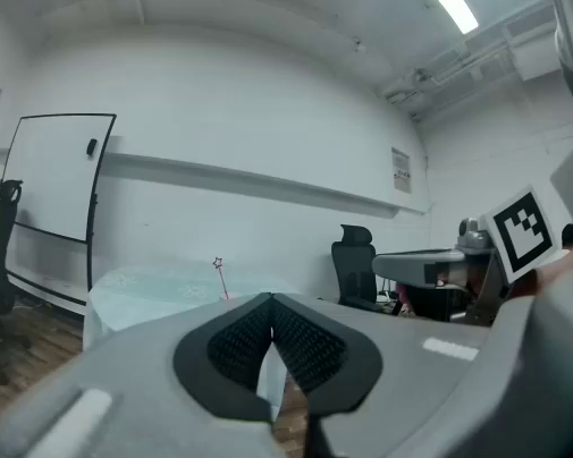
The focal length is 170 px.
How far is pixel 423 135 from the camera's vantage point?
2.186 m

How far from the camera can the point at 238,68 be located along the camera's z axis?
1.133m

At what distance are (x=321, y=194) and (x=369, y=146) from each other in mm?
834

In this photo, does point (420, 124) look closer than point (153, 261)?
No

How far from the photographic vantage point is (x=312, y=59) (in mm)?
1436

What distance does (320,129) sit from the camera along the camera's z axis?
1.461m

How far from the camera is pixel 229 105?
3.710 ft

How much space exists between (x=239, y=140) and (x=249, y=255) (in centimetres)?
93.4

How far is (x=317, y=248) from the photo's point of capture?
163.0 centimetres

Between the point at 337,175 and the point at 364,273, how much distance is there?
0.907 m

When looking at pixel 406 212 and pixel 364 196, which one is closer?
pixel 364 196

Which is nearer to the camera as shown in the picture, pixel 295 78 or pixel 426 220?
pixel 295 78

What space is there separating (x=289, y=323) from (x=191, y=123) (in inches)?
57.06

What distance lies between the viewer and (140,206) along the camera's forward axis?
3.427ft

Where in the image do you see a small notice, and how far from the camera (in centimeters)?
[399,169], 195.5 centimeters

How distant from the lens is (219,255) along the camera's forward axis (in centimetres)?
129.7

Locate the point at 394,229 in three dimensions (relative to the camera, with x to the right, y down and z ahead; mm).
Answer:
(1412, 30, 2080)

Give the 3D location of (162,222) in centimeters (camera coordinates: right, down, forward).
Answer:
(-94.3, -3.1, 112.1)
